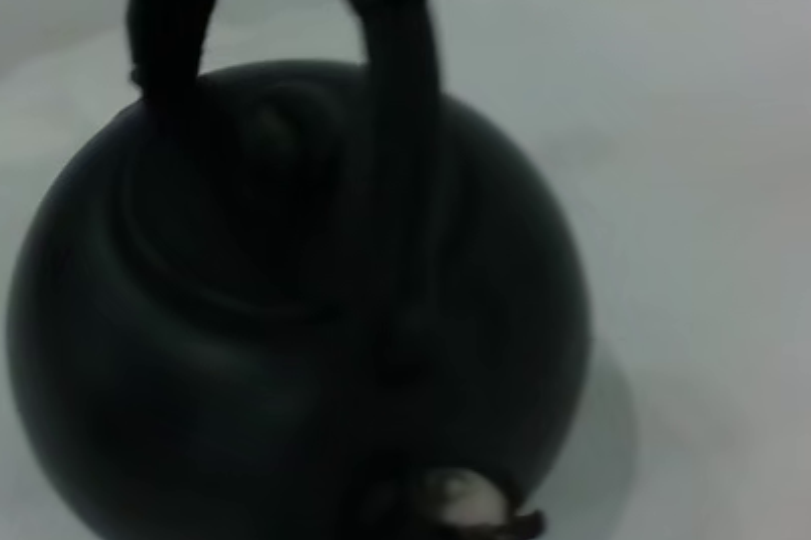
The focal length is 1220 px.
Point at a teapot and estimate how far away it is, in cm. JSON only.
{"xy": [299, 327], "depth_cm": 21.8}
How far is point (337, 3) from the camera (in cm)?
40.1
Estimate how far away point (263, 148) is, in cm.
23.0
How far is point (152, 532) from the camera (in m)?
0.234
